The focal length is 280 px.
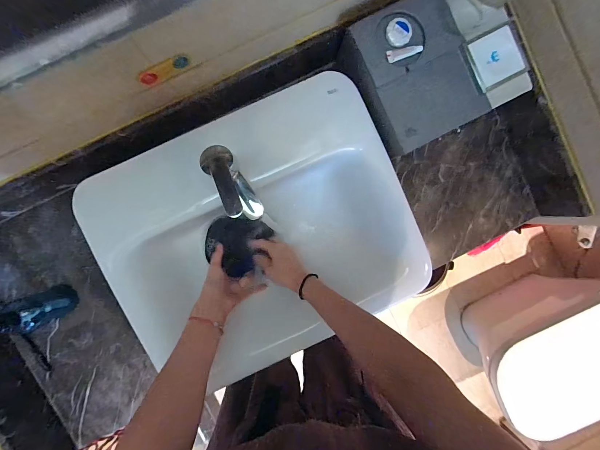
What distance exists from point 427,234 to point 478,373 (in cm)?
104.9

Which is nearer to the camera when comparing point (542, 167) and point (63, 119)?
point (63, 119)

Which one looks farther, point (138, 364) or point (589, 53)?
point (138, 364)

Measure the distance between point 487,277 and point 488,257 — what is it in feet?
0.315

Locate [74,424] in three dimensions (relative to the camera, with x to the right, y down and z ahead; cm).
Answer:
(-48.0, 42.4, 60.1)

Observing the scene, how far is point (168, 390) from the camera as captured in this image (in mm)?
371

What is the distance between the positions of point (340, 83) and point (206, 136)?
0.251 metres

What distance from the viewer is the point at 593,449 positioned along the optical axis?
101.1 centimetres

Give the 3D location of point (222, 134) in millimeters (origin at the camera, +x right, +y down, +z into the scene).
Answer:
(-139, -162, 505)

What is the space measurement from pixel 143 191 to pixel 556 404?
5.262 ft

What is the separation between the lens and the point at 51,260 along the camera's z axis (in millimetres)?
591

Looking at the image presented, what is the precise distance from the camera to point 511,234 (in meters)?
1.247

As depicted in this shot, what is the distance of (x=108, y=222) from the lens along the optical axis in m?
0.493

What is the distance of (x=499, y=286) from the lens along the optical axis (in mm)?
1285

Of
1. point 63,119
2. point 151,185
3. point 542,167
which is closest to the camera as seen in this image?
point 63,119

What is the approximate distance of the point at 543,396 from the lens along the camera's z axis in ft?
3.764

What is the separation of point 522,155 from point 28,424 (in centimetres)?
113.6

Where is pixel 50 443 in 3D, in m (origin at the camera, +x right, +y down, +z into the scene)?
(-0.499, 0.436, 0.563)

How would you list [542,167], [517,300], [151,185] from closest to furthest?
[151,185], [542,167], [517,300]

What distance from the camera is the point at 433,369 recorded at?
34.6 centimetres

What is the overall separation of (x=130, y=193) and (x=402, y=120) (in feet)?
1.611

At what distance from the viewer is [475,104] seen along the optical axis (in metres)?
0.487

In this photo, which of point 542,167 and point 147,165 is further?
point 542,167
